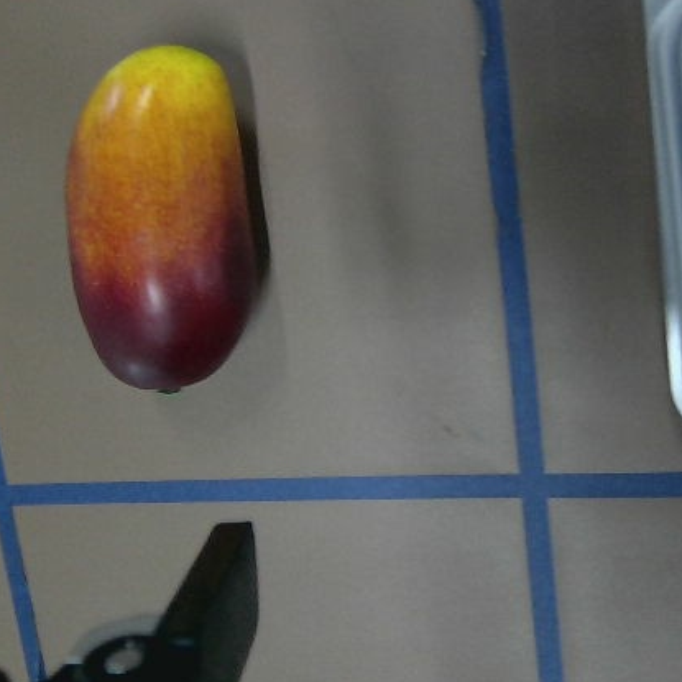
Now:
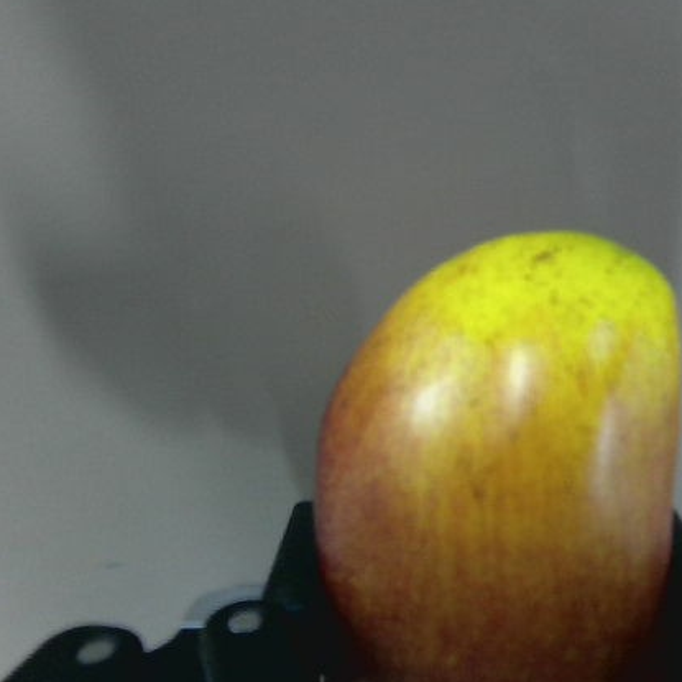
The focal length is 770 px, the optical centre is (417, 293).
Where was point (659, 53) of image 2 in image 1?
out of view
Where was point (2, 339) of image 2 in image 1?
[27, 104]
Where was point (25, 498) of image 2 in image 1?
[22, 208]
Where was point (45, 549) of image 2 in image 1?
[27, 245]
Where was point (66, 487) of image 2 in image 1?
[44, 204]
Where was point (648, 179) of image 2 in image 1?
[386, 52]
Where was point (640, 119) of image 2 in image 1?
[380, 12]
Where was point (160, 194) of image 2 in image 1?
[115, 29]
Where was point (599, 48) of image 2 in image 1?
out of view
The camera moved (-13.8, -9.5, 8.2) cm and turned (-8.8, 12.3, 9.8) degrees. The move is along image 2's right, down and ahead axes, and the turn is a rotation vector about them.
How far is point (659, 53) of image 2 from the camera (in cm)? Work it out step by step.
In image 1: out of view, so can't triangulate
Estimated depth: about 16.0 cm
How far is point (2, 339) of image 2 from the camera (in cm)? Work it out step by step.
In image 1: (27, 104)
Lens distortion: small
Corrected for the turn = (27, 104) rotated by (8.8, -12.3, -9.8) degrees = (-283, 33)
Shift in y = 33 - 339 = -306 px
Pixels from centre = 33 - 293 = -260 px
Depth = (focal length * move down - pixels from centre * move ahead) / shift = (770 * (-9.5) - (-260) * 8.2) / (-306) = (-7315 - (-2132)) / (-306) = -5183 / (-306) = 16.9 cm
